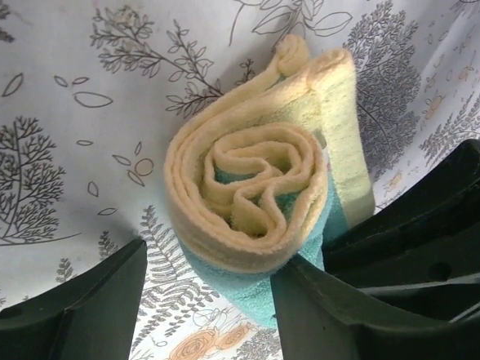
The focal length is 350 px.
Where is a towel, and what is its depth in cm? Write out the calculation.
Location: (269, 185)
Endpoints: (193, 269), (355, 78)
Apparent size = sqrt((355 - 193)**2 + (269 - 78)**2) = 250 px
Real size ~ 9.1 cm
Distance from the camera = focal length * real size / apparent size = 350 * 9.1 / 250 = 12.7 cm
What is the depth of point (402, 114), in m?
0.210
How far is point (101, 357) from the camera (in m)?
0.092
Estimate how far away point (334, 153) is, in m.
0.147
